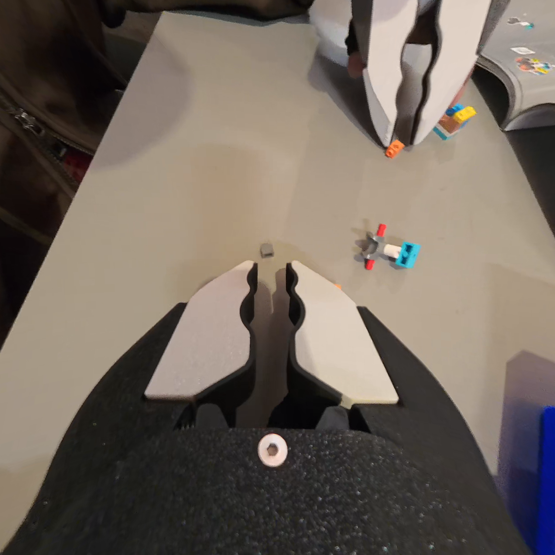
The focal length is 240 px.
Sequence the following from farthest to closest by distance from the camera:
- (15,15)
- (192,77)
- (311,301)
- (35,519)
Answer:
(192,77)
(15,15)
(311,301)
(35,519)

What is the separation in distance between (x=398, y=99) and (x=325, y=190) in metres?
0.123

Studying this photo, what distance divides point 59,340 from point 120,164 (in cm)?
13.0

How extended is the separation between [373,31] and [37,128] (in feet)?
0.757

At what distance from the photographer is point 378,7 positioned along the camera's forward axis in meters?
0.159

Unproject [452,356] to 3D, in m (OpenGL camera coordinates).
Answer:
(0.112, -0.051, -0.159)

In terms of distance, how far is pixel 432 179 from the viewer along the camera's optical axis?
20.0cm

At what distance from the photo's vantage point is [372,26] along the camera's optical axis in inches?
6.43

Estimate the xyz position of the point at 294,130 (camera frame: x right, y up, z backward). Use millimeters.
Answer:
(14, 123, -206)

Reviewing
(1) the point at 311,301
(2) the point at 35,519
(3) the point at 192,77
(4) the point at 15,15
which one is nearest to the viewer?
(2) the point at 35,519

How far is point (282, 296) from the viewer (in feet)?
0.534

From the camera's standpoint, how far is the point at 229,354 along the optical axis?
0.243 feet

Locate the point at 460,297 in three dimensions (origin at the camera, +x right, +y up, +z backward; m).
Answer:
(0.127, -0.014, -0.172)

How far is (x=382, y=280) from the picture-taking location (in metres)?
0.171

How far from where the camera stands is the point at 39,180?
6.53 inches

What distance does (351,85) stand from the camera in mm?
226

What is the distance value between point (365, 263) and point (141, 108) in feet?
0.719

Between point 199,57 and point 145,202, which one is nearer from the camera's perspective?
point 145,202

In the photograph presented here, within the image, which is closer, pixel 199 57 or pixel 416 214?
pixel 416 214

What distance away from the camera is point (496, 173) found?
207 millimetres

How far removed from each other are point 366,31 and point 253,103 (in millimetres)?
94

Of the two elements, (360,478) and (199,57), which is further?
(199,57)

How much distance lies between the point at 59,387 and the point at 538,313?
308 millimetres
